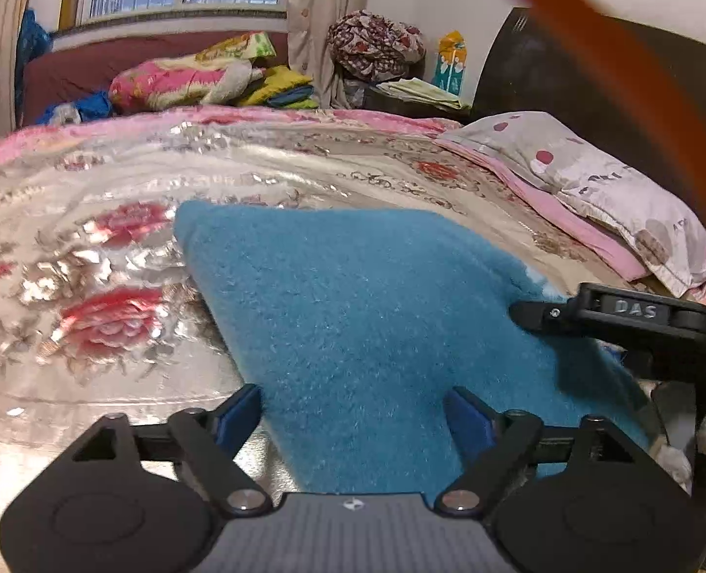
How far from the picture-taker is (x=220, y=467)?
0.07m

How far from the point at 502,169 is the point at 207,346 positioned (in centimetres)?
73.5

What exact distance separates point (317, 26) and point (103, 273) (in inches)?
77.47

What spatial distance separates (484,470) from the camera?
6.8 cm

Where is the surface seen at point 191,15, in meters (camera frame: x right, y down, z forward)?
(-0.902, -1.541, 1.485)

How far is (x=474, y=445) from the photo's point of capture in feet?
0.34

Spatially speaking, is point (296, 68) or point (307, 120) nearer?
point (307, 120)

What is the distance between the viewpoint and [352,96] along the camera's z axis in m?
1.81

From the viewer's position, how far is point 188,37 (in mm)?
1473

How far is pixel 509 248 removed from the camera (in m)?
0.47

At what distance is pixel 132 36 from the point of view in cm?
135.9

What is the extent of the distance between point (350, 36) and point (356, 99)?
361 millimetres

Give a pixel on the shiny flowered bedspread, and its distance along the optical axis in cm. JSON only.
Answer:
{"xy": [105, 261], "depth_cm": 28.0}

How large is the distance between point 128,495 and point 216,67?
5.911ft

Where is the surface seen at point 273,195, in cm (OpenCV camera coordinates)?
(-9.9, -11.4, 44.2)

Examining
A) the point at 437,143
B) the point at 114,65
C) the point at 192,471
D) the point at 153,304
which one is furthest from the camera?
the point at 114,65

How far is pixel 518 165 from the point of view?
710 mm

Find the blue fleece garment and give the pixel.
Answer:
(365, 319)

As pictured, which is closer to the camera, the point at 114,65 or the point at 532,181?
the point at 532,181
